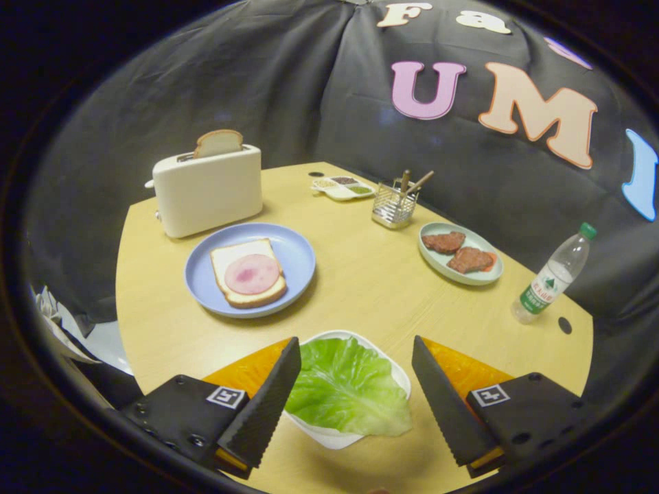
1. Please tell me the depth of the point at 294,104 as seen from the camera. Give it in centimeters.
Roughly 77.3 cm.
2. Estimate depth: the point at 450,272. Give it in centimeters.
Roughly 35.1 cm.
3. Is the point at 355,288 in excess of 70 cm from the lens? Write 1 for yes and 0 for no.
0
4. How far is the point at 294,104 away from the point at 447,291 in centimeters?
Roughly 97.3 cm.
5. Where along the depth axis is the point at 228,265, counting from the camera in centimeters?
Roughly 32.6 cm.
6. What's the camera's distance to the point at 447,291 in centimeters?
Roughly 34.1 cm.
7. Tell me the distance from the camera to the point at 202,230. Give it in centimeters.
Roughly 40.2 cm.
